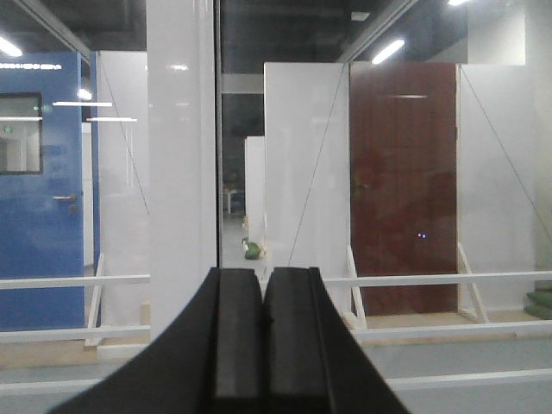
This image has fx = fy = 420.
[INFO] estimated depth of pixel (x=511, y=264) (meters): 0.546
[INFO] sensor-to-pixel (x=467, y=285) distance (meters): 0.538
[INFO] camera depth of pixel (x=146, y=134) (meters): 0.527
[INFO] distance from camera to pixel (x=427, y=272) (meters): 0.537
[INFO] Distance (pixel (x=146, y=134), pixel (x=427, y=272)) (meters): 0.389
[INFO] pixel (x=185, y=59) distance from pixel (x=511, y=264) (meters): 0.474
